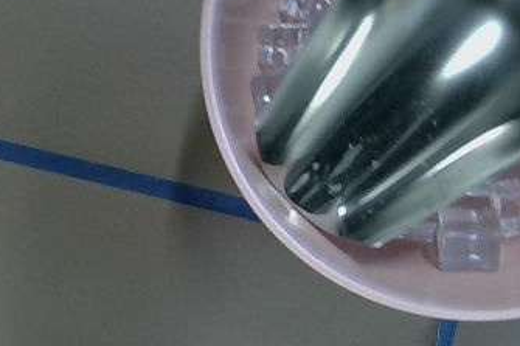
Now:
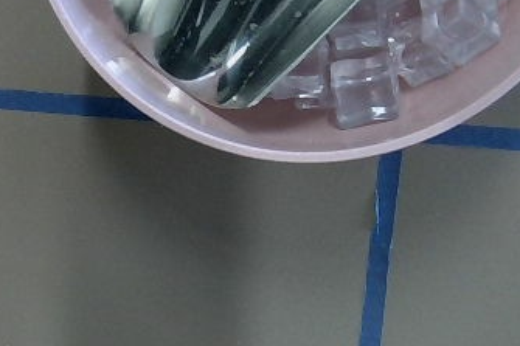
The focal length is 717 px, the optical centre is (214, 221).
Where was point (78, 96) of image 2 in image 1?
[169, 182]
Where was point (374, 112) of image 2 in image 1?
[472, 259]
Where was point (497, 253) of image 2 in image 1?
out of view
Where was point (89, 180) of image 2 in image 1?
[166, 264]
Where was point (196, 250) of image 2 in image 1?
out of view
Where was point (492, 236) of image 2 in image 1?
out of view
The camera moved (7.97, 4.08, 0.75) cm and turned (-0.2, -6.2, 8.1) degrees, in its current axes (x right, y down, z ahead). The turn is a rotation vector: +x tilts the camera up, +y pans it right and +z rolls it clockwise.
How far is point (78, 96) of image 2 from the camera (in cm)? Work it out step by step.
In image 1: (169, 182)
Lens distortion: small
Corrected for the turn = (169, 182) rotated by (0.2, 6.2, -8.1) degrees = (241, 181)
Shift in x = 241 − 78 = 163 px
Pixels from centre = 241 − 214 = 27 px
Depth = (focal length × move right − pixels from centre × move ahead) / shift = (717 × 7.97 − 27 × 0.75) / 163 = (5714.49 − 20.25) / 163 = 5694.24 / 163 = 34.9 cm
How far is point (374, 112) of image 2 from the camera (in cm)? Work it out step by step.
In image 1: (472, 259)
Lens distortion: small
Corrected for the turn = (472, 259) rotated by (0.2, 6.2, -8.1) degrees = (566, 214)
Shift in x = 566 − 374 = 192 px
Pixels from centre = 566 − 214 = 352 px
Depth = (focal length × move right − pixels from centre × move ahead) / shift = (717 × 7.97 − 352 × 0.75) / 192 = (5714.49 − 264) / 192 = 5450.49 / 192 = 28.4 cm
